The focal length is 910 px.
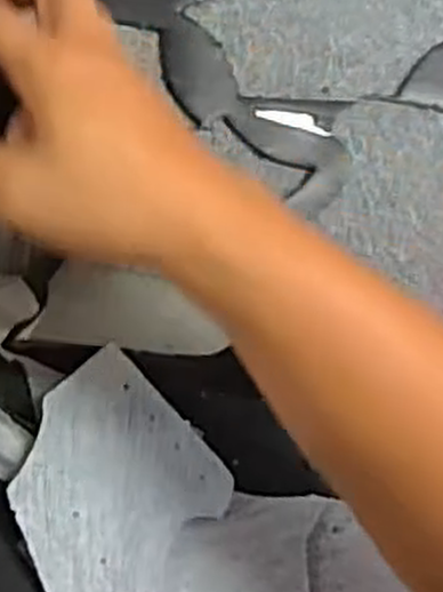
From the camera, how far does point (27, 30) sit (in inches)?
12.48

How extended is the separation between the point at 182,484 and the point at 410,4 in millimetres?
260

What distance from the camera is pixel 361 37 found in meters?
0.46

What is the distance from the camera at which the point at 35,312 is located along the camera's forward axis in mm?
406

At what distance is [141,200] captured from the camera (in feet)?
1.02

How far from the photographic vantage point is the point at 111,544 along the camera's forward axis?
0.43 m

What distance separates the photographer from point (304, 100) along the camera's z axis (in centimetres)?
44.6

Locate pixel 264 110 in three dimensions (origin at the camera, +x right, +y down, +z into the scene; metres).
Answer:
(0.020, -0.089, 0.441)

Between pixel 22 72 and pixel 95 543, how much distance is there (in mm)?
222

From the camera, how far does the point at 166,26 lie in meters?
0.43

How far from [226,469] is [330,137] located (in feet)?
0.55

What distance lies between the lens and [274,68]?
445 mm

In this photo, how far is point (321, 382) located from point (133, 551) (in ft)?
0.52

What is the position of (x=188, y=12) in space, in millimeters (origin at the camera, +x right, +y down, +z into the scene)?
(-16, -136, 437)

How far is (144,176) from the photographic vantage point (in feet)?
1.02

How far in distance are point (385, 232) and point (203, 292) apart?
0.509 ft

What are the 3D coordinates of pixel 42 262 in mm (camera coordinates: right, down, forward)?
(-81, -15, 407)

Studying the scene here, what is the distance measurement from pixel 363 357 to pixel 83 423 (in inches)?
5.96
